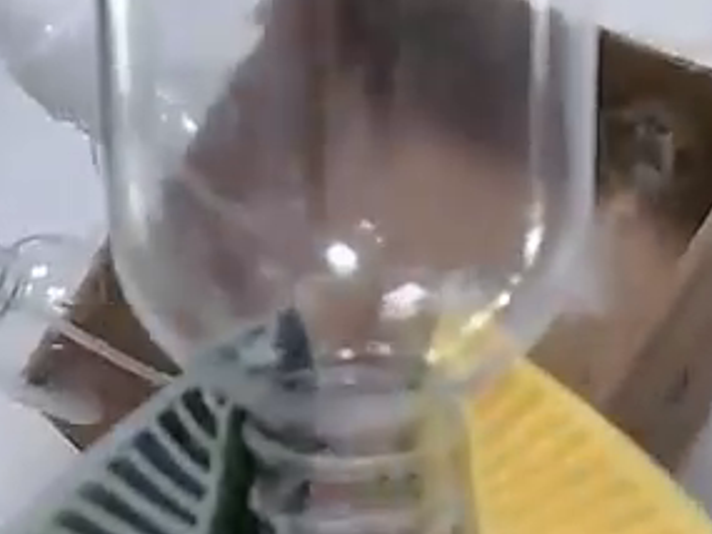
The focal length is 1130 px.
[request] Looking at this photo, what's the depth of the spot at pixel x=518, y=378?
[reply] It's 132 mm away.
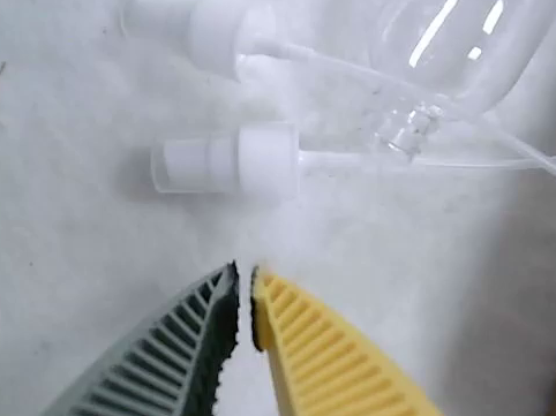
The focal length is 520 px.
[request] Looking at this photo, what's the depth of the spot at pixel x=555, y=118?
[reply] It's 160 mm away.
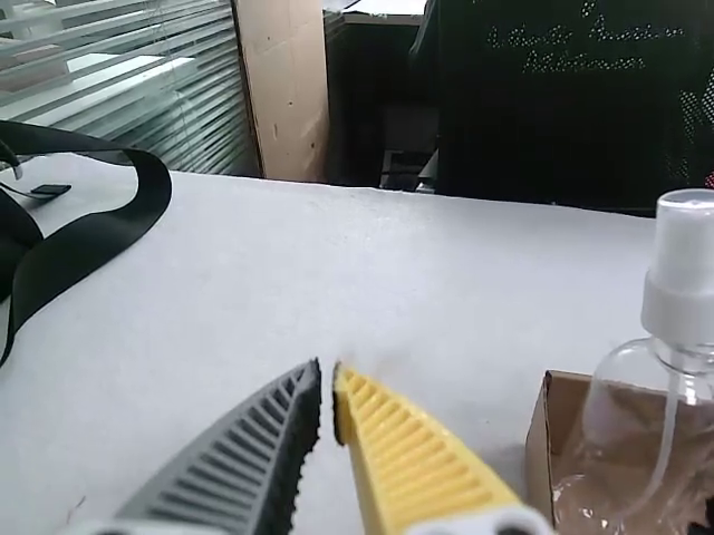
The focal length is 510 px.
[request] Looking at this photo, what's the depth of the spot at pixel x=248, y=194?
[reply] It's 393 mm away.
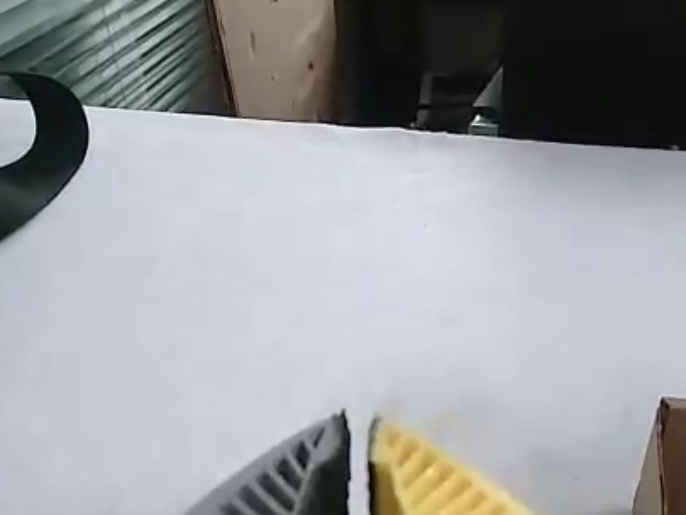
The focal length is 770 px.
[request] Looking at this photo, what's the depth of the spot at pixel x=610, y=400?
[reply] It's 273 mm away.
